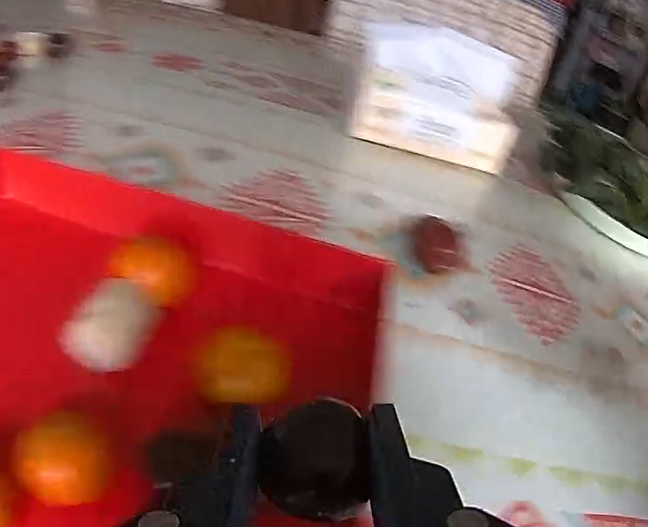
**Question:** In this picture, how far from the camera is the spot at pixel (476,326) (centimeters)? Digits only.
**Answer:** 30.7

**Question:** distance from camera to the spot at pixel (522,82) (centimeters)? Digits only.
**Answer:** 93.3

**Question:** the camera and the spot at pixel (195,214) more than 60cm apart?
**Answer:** nope

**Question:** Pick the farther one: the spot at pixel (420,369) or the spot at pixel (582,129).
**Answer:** spot at pixel (582,129)

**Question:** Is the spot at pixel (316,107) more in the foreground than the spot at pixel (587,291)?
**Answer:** nope

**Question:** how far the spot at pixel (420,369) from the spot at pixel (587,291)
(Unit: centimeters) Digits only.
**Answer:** 18.6

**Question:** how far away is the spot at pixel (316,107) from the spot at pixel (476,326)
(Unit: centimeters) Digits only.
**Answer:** 27.6

